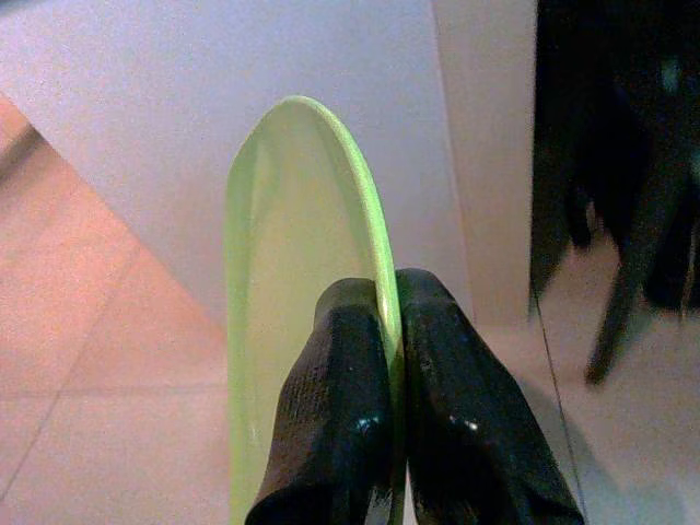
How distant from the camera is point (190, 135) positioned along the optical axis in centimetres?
58.8

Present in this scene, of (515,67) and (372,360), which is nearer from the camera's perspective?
(372,360)

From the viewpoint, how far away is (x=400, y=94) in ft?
1.698

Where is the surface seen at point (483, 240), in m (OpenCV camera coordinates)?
(0.213, -0.029, 0.713)

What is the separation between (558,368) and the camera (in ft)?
2.604

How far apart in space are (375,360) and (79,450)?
1112 mm

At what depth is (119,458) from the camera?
898 mm

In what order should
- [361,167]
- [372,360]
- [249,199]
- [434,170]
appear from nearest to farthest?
[372,360] < [361,167] < [249,199] < [434,170]

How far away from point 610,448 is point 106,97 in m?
0.885

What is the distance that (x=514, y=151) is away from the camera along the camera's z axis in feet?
1.870

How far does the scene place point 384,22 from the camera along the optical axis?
0.456 m

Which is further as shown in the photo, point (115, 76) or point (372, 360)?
point (115, 76)

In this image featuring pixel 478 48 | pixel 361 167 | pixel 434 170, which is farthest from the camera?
pixel 434 170

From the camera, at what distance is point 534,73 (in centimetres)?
48.3

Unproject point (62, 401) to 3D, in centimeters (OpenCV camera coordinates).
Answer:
(-67.1, 33.4, 103.0)

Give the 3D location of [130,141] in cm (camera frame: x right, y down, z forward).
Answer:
(-30.3, -16.0, 60.7)

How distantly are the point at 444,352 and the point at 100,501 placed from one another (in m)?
1.043

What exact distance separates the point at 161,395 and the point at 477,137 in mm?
834

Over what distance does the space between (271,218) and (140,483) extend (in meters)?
0.877

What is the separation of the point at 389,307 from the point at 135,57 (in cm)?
55.7

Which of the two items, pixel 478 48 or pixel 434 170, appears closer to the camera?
pixel 478 48

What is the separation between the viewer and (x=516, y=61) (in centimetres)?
47.4

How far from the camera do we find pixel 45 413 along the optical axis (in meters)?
1.021
